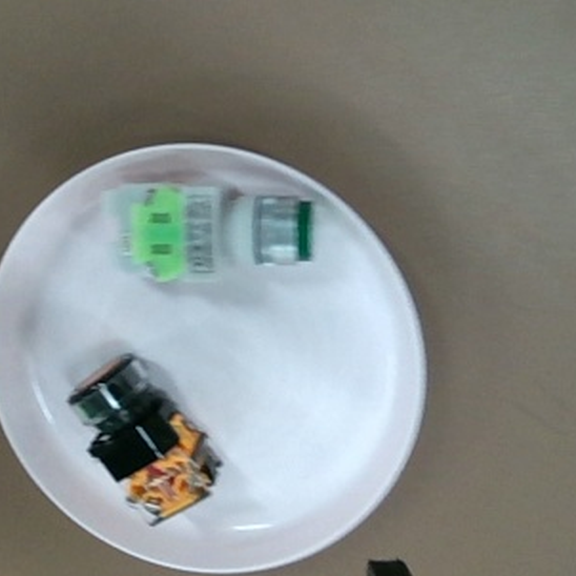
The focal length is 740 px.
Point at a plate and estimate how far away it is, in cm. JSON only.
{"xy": [296, 361], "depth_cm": 30.7}
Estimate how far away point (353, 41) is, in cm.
27.6
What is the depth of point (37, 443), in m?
0.335
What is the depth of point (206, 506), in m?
0.327
